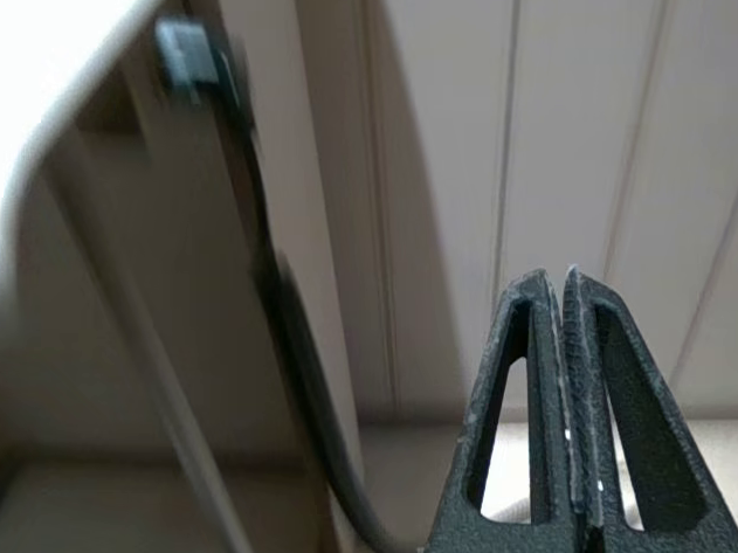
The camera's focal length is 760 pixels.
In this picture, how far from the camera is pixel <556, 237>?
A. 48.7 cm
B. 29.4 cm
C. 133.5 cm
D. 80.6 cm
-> D. 80.6 cm
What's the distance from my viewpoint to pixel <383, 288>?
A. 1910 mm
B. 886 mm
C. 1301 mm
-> B. 886 mm
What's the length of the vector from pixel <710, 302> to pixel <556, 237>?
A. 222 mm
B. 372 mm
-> A. 222 mm
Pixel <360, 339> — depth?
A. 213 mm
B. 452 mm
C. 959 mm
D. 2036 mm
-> C. 959 mm
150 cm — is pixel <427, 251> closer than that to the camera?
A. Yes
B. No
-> A. Yes
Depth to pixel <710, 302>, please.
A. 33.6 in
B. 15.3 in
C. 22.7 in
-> A. 33.6 in
